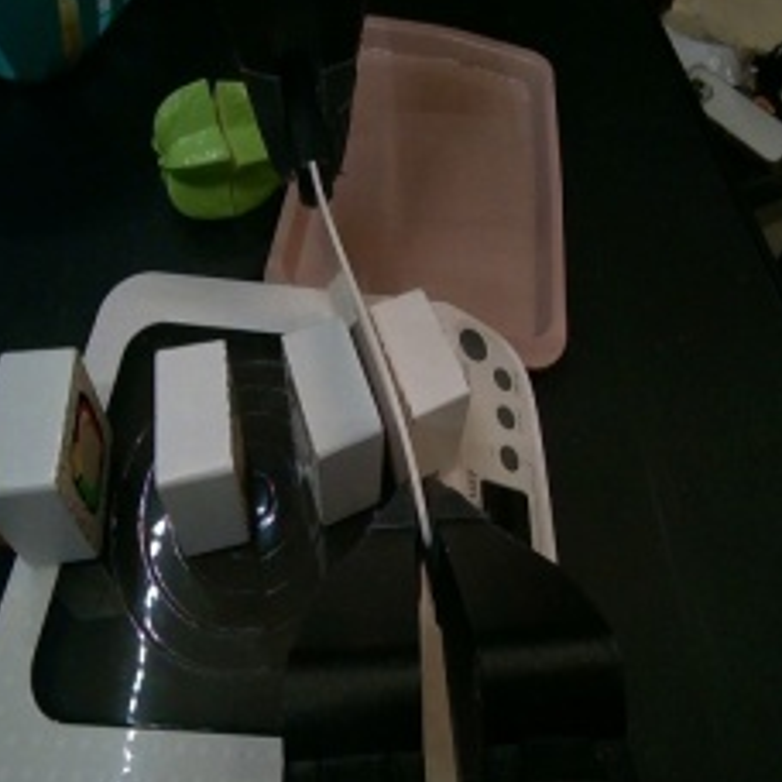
What's the sushi roll @ (217, 440)'s width? -> A gripper closing on the sushi roll @ (217, 440) needs an opening of about 2.2 cm.
Compute the depth of the kitchen scale @ (101, 749) in camera coordinates. -> Relative to the camera, the kitchen scale @ (101, 749) sits at a depth of 14.9 cm.
Any idea how far the kitchen scale @ (101, 749) is from the sushi roll @ (217, 440)? -> distance from the kitchen scale @ (101, 749) to the sushi roll @ (217, 440) is roughly 7.3 cm
